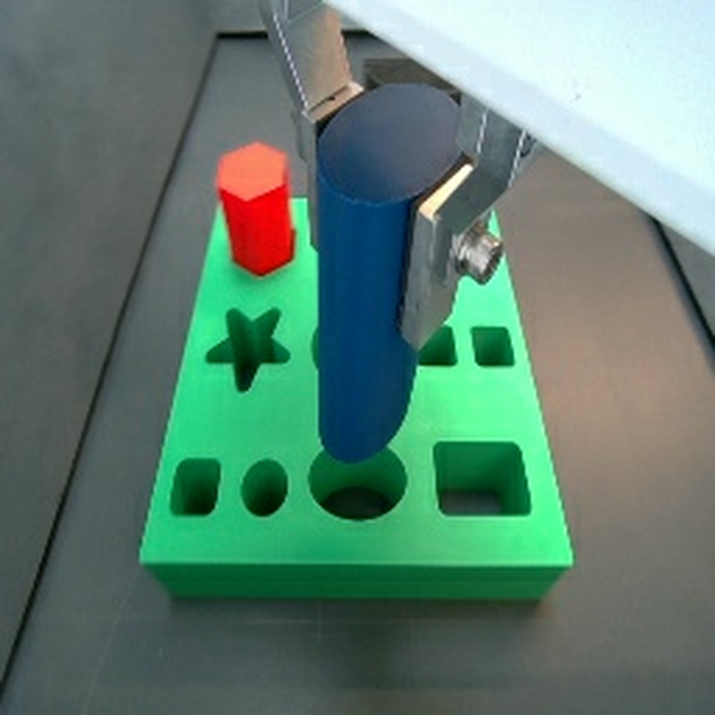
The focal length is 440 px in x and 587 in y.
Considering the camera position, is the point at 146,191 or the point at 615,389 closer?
the point at 615,389

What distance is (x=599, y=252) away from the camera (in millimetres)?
408

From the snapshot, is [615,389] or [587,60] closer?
[587,60]

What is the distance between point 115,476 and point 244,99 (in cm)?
38.8

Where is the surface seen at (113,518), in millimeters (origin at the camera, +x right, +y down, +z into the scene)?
(-159, 79, 291)

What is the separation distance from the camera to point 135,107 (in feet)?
1.468

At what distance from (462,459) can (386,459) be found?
48 millimetres

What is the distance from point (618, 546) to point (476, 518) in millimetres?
115

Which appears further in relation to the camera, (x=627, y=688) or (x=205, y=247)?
(x=205, y=247)

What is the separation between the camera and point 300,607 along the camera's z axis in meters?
0.264

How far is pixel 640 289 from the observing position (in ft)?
1.265

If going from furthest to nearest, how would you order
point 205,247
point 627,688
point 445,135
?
1. point 205,247
2. point 627,688
3. point 445,135

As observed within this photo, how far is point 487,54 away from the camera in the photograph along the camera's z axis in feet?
0.249

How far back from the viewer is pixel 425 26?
0.077m

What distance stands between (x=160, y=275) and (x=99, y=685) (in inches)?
9.90

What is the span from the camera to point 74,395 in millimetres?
319

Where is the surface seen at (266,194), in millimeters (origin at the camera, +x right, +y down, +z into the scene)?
(-55, -83, 291)

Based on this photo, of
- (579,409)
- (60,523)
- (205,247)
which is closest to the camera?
(60,523)

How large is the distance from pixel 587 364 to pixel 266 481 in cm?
25.9

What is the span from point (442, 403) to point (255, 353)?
141mm

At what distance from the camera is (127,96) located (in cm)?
44.4

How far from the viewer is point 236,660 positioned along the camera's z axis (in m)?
0.251

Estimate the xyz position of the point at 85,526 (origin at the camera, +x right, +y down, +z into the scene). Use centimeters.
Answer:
(-17.6, 8.3, 28.9)
